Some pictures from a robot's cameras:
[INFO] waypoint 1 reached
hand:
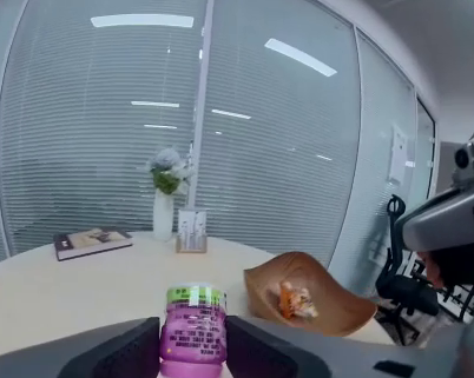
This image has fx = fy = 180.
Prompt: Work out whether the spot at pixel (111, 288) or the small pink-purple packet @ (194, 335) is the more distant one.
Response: The spot at pixel (111, 288), by depth.

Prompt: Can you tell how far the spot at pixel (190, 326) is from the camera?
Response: Estimated at 7.0cm.

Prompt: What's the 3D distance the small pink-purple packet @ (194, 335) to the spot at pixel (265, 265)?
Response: They're about 34.9cm apart.

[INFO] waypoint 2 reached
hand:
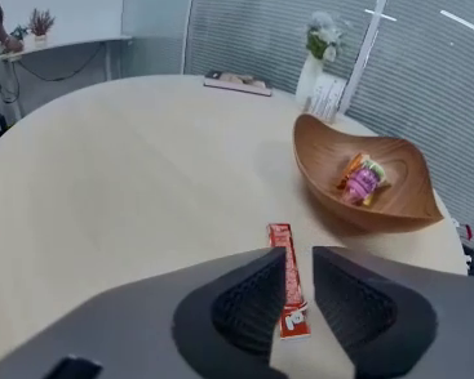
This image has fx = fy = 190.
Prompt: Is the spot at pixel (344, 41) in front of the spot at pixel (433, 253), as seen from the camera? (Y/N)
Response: N.

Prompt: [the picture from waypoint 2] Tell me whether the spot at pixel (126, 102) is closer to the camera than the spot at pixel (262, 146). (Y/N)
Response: N.

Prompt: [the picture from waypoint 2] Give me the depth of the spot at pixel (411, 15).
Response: 34.5cm.

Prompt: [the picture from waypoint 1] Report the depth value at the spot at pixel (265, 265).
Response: That's 39.0cm.

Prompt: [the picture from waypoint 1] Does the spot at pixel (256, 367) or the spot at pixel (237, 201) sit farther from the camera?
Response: That's the spot at pixel (237, 201).

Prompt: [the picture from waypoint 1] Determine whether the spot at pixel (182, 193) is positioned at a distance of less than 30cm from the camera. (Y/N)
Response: N.

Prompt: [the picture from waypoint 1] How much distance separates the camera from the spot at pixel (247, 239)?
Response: About 97.9cm.

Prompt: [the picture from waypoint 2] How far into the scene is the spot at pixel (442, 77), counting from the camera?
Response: The camera is 39.1cm from the spot at pixel (442, 77).

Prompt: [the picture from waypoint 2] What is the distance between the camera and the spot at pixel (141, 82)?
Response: Close to 59.3cm.

